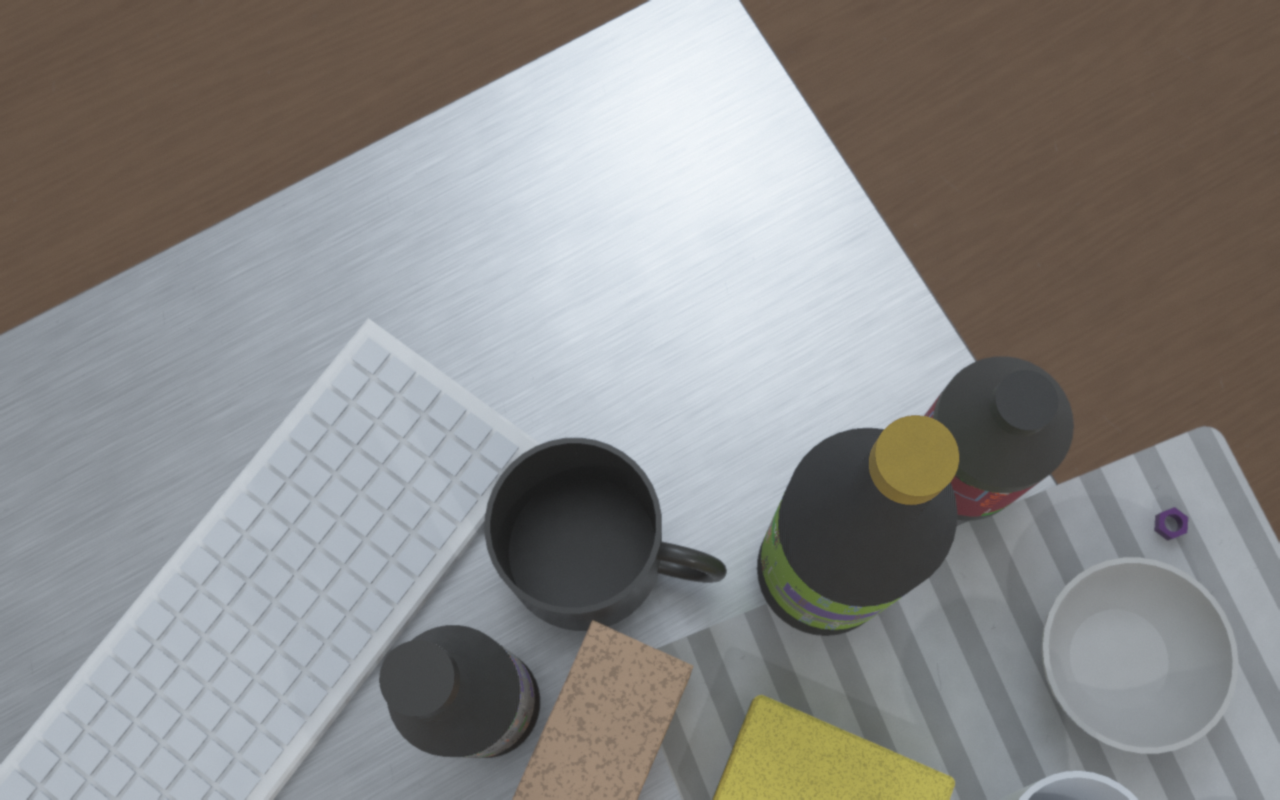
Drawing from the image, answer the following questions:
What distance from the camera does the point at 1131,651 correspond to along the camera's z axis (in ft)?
2.55

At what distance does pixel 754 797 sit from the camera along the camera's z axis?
73.2 cm

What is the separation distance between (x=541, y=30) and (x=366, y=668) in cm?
125.8

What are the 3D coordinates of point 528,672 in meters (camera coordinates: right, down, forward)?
(-0.060, 0.146, 0.747)

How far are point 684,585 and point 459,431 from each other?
0.511 ft

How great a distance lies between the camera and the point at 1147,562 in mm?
752

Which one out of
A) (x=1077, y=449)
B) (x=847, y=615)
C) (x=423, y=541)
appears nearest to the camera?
(x=847, y=615)

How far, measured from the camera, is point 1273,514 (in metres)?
1.68

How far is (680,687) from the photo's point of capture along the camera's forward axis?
2.259 feet

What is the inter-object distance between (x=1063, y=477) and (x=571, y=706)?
45.09 inches

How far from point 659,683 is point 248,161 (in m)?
1.32

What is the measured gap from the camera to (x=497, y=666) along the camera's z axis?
0.63 meters

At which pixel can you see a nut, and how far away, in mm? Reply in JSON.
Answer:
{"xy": [1179, 520], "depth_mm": 793}

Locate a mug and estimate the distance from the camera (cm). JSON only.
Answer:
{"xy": [583, 534], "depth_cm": 79.7}

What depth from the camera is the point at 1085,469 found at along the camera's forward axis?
169.4 cm

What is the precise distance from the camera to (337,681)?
2.521 feet

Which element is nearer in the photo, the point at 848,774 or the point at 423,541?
the point at 848,774

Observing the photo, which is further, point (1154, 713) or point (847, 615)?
point (1154, 713)

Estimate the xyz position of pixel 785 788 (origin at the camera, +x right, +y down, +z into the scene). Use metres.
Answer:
(0.076, 0.204, 0.732)
